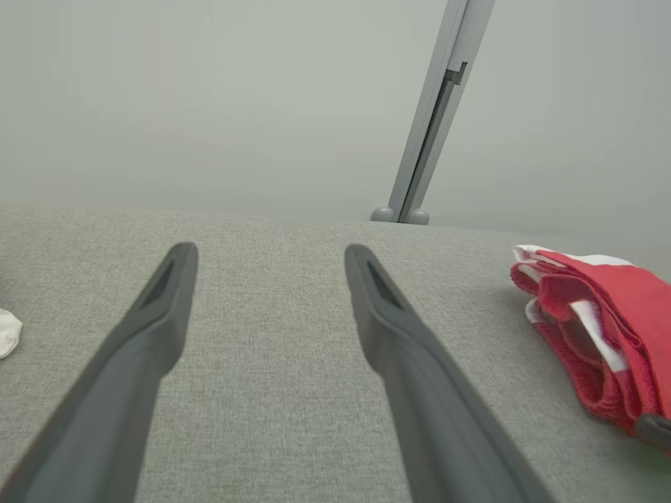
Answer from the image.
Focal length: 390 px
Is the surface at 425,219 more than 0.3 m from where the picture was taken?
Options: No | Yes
Yes

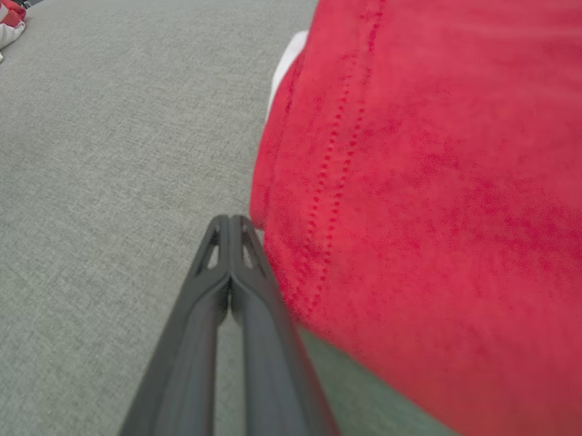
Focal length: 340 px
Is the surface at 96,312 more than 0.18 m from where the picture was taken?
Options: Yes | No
No

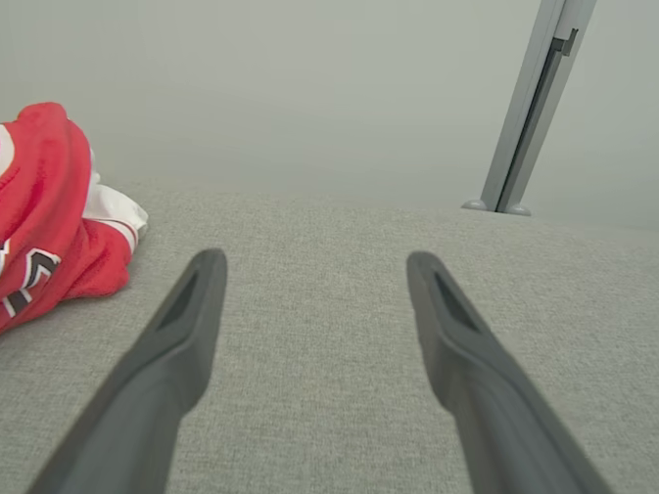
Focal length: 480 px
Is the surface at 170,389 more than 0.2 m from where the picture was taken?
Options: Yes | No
No

